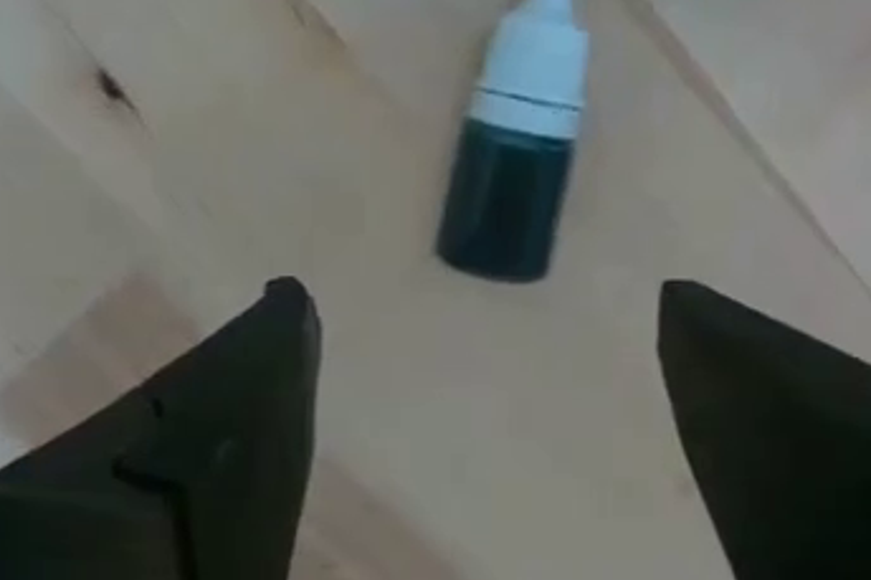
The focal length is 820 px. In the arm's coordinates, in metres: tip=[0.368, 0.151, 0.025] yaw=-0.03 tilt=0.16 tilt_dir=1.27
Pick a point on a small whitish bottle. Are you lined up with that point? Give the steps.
Small whitish bottle: at (515, 155)
Where the gripper would land: (468, 246)
Error right in the picture: about 0.007 m
Error up in the picture: about 0.016 m
Picture right, in the arm's axes = (cos(yaw), sin(yaw)) = (cos(-0.03), sin(-0.03)) = (1.000, -0.030)
Picture up, in the arm's axes = (-sin(yaw), cos(yaw)) = (0.030, 1.000)
Move = error right * picture right + error up * picture up = 0.007 * (1.000, -0.030) + 0.016 * (0.030, 1.000) = (0.007, 0.016) m
New position = tip + move = (0.368, 0.151) + (0.007, 0.016) = (0.375, 0.167) m
Distance to move = sqrt(0.007^2 + 0.016^2) = 0.017 m
Lined up (within 0.02 m)? 0.017 < 0.02, so yes
